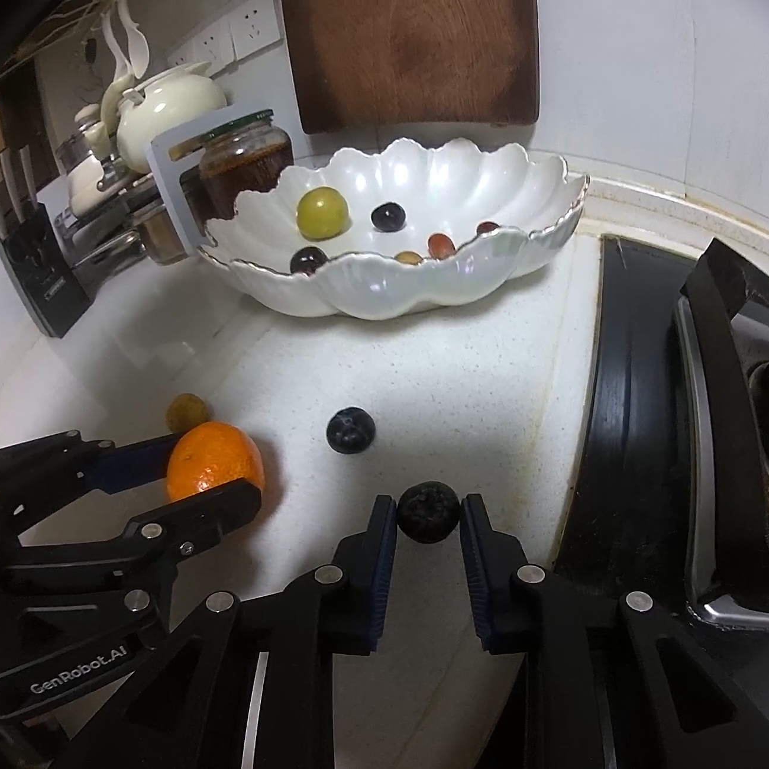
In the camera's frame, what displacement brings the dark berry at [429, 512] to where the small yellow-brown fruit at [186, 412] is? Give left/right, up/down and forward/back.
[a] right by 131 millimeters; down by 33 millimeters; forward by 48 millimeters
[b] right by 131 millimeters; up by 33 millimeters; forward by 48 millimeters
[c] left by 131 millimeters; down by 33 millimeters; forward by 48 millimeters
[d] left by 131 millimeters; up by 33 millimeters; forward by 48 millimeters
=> d
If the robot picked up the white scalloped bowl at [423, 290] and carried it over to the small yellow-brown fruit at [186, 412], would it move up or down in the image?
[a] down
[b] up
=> a
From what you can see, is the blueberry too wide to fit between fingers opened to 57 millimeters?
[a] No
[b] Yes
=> a
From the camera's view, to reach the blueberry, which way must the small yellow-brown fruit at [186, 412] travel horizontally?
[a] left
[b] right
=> b
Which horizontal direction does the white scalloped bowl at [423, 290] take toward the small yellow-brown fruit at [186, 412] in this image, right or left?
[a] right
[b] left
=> b
